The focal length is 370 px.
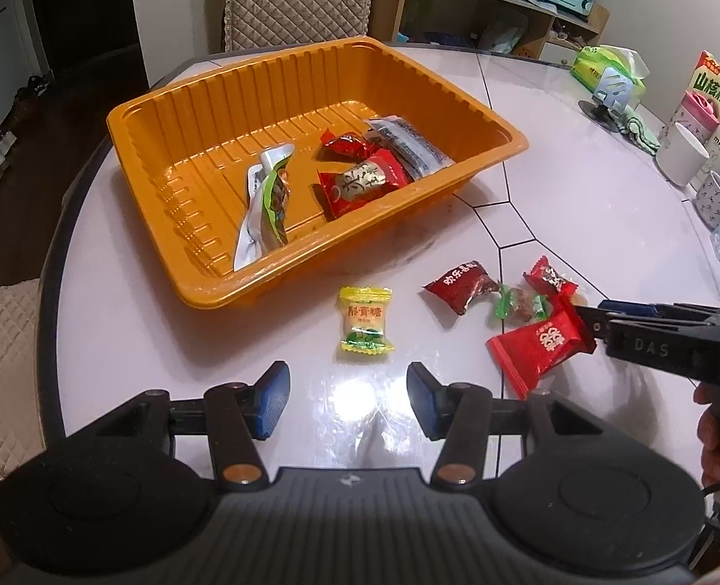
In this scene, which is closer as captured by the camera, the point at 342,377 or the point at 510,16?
the point at 342,377

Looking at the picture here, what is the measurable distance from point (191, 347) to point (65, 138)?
1.97 meters

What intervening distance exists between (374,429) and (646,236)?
0.39m

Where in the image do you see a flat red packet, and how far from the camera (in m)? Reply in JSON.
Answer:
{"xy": [540, 350], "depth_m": 0.211}

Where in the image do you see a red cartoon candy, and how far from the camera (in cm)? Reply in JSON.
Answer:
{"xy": [550, 277], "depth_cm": 24.9}

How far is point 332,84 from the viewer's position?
12.97 inches

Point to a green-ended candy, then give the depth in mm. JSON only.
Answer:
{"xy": [518, 306], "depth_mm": 236}

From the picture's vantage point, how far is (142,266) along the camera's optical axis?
0.23m

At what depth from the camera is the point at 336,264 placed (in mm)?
251

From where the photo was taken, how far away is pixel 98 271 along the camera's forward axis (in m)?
0.22

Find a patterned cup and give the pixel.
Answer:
(717, 201)

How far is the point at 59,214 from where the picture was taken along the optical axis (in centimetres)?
106.6

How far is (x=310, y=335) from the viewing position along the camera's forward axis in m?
0.22

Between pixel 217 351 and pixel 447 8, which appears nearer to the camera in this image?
pixel 217 351

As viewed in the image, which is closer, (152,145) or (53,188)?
(152,145)

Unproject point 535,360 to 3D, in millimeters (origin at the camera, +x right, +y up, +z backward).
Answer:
(110, -43, -208)

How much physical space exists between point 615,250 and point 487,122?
7.49 inches

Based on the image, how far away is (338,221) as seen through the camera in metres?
0.18

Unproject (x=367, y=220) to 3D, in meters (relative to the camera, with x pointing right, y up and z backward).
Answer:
(0.004, 0.037, -0.184)

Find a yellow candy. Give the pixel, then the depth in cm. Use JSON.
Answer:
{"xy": [365, 326], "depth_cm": 21.5}

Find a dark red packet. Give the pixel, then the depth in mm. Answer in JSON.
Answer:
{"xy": [460, 284], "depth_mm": 240}

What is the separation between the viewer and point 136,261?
0.23 meters

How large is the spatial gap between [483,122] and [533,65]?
1.526ft
